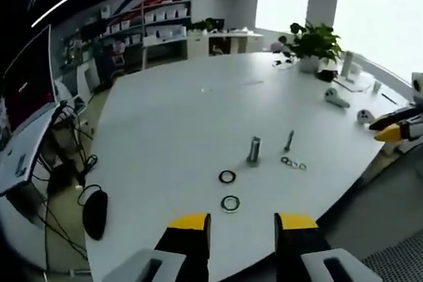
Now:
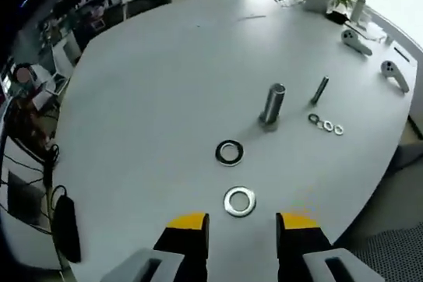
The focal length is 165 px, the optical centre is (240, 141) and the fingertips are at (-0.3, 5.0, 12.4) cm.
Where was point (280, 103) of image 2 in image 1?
[257, 149]
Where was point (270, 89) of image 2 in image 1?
[252, 140]
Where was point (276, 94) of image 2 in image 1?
[255, 143]
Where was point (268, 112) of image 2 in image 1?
[252, 154]
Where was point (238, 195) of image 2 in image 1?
[230, 200]
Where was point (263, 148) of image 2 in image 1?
[248, 176]
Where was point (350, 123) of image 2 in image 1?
[314, 162]
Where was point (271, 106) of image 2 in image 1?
[253, 150]
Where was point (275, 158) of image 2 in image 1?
[255, 182]
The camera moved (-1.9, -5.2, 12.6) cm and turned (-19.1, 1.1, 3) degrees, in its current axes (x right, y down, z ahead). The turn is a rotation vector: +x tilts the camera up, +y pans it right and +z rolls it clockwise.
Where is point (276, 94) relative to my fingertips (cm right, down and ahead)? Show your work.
In image 1: (255, 143)
Lens distortion: small
With the camera's turn undone = (255, 143) rotated by (19.1, -1.1, -3) degrees = (251, 85)
Parallax in x = 251 - 276 = -25 px
Pixels from centre = 251 - 240 = 11 px
Depth = (focal length * move right - pixels from centre * move ahead) / parallax = (165 * (-1.9) - 11 * 12.6) / (-25) = (-313.5 - 138.6) / (-25) = -452.1 / (-25) = 18.1 cm
Right of the camera: about 4.1 cm
Down from the camera: about -5.4 cm
From the fingertips = (right, down, depth) - fingertips = (4.1, -5.4, 18.1) - (-0.3, 5.0, 12.4) = (4.4, -10.4, 5.7) cm
If I closed now, would that point be between the fingertips? no
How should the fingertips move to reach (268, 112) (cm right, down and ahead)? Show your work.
In image 1: (252, 154)
Lens distortion: small
With the camera's turn undone = (252, 154) rotated by (19.1, -1.1, -3) degrees = (248, 97)
Parallax in x = 248 - 268 = -20 px
Pixels from centre = 248 - 240 = 8 px
Depth = (focal length * move right - pixels from centre * move ahead) / parallax = (165 * (-1.9) - 8 * 12.6) / (-20) = (-313.5 - 100.8) / (-20) = -414.3 / (-20) = 20.7 cm
Right of the camera = (x - centre x) * depth / focal length = (268 - 240) * 20.7 / 165 = 3.5 cm
Down from the camera = (y - centre y) * depth / focal length = (112 - 141) * 20.7 / 165 = -3.6 cm
From the fingertips = (right, down, depth) - fingertips = (3.5, -3.6, 20.7) - (-0.3, 5.0, 12.4) = (3.8, -8.6, 8.3) cm
If I closed now, would that point be between the fingertips? no
